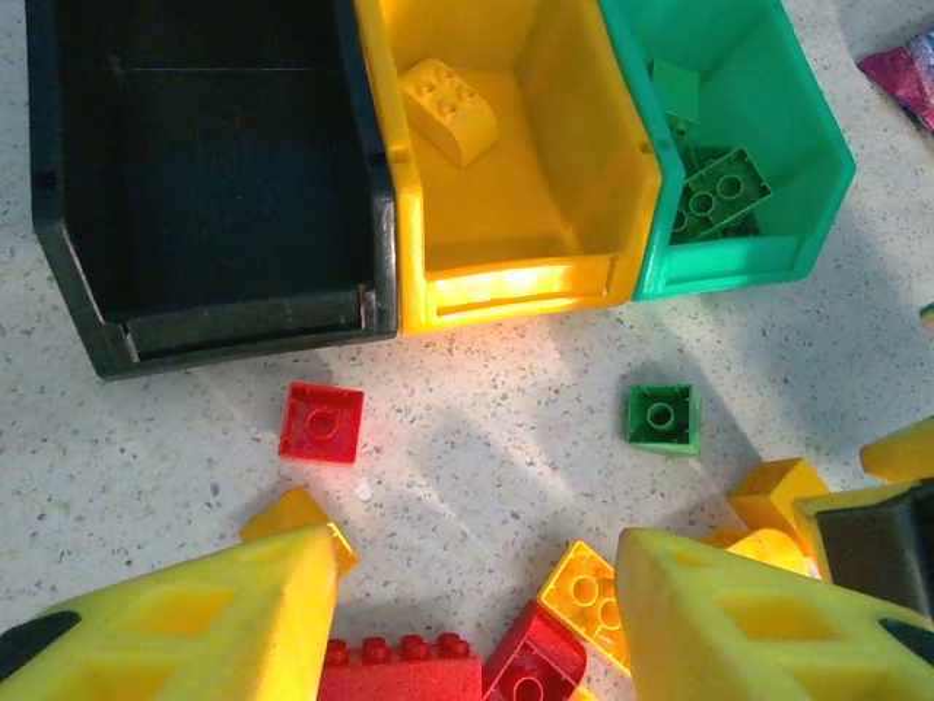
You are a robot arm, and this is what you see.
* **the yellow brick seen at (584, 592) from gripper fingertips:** 181mm
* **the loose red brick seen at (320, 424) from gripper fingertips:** 162mm
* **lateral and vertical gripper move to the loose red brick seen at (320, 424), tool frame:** 66mm to the left, then 65mm down
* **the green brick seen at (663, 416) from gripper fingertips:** 221mm
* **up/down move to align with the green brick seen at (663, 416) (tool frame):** 90mm down
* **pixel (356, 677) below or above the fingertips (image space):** below
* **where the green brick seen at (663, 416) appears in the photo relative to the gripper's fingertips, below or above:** above
